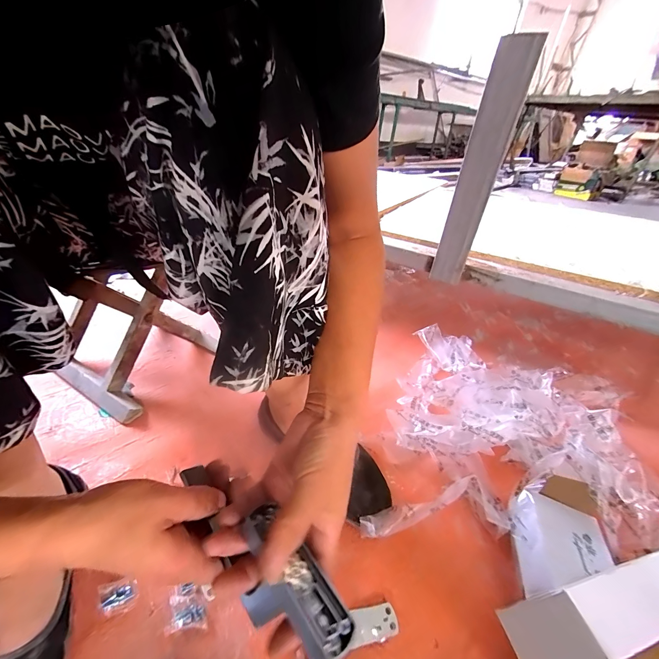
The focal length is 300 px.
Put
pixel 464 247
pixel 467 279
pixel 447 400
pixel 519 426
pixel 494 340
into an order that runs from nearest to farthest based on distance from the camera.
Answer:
pixel 519 426, pixel 447 400, pixel 464 247, pixel 467 279, pixel 494 340

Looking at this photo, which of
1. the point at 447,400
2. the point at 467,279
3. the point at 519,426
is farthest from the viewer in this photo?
the point at 467,279

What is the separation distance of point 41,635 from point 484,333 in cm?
92.4

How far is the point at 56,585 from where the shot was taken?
0.973ft

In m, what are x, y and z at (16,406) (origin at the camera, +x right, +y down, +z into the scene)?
(-0.236, 0.058, 0.224)

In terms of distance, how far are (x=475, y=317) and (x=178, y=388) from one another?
0.781m

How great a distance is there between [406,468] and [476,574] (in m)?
0.147

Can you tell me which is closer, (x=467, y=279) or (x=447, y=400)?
(x=447, y=400)

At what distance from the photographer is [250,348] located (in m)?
0.196

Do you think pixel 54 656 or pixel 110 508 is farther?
pixel 54 656

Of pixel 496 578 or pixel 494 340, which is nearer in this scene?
pixel 496 578

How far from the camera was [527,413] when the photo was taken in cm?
43.8

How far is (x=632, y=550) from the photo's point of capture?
35.7 centimetres

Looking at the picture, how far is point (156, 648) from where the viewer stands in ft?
0.984

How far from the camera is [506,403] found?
468mm

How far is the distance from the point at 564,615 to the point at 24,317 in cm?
45.0

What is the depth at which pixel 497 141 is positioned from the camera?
18.60 inches

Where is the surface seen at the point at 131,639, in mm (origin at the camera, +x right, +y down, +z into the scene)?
(-204, 318, 306)

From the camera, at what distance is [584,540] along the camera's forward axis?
14.42 inches

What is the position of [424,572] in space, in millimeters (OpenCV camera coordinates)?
(115, 294, 361)

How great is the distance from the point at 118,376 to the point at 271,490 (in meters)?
0.441

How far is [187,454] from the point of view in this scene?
46.4cm

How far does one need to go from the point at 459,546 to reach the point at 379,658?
0.150 metres
